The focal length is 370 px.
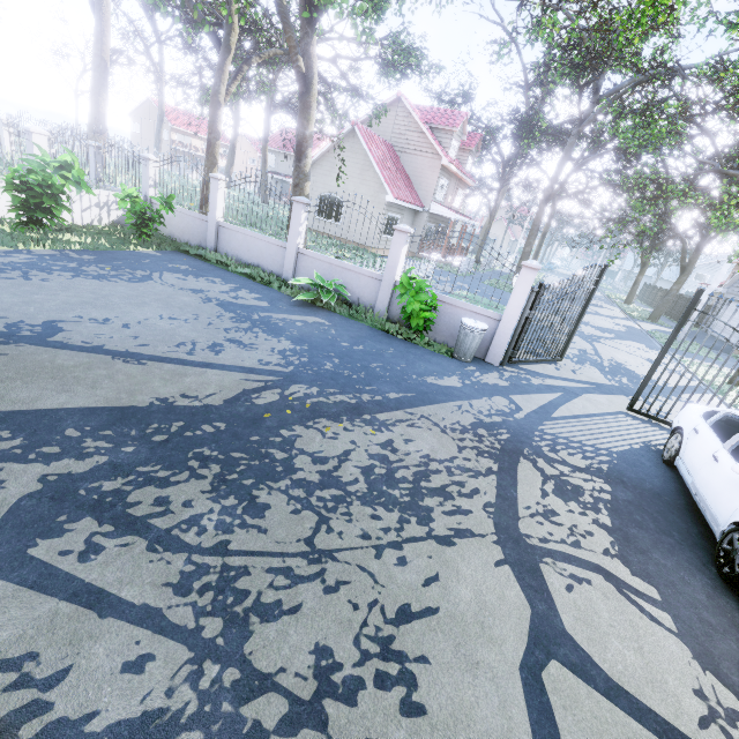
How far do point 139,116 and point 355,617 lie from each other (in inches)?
3266

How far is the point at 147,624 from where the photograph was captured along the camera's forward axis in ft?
8.18

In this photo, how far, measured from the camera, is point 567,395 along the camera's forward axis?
8625 millimetres

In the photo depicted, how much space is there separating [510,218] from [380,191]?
181 ft

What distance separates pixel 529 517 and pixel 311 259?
912cm

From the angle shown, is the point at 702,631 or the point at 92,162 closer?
the point at 702,631

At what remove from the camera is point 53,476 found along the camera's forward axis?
11.0ft

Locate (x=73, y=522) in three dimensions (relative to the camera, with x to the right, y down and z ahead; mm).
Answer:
(-2413, 1246, 3010)

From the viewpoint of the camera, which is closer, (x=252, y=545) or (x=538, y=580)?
(x=252, y=545)

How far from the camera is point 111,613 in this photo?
8.20 feet

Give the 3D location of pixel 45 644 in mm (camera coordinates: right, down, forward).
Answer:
(-1988, 1690, 2268)

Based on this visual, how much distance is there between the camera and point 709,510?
492cm

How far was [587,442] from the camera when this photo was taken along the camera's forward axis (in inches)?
260

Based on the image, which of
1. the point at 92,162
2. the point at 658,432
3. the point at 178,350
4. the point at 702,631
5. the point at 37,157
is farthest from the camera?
the point at 92,162

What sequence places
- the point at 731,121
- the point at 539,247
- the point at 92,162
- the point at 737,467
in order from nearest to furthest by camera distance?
the point at 737,467 → the point at 92,162 → the point at 731,121 → the point at 539,247

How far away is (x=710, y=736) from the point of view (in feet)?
8.88

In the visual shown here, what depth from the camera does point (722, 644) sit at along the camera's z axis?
136 inches

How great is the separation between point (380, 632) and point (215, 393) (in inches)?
145

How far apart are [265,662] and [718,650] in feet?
13.3

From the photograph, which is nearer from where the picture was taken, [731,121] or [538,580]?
[538,580]

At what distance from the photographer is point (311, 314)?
31.2ft

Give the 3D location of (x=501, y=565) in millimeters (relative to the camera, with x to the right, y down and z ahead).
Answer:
(1312, 1942, 3666)

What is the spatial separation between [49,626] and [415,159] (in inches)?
1100
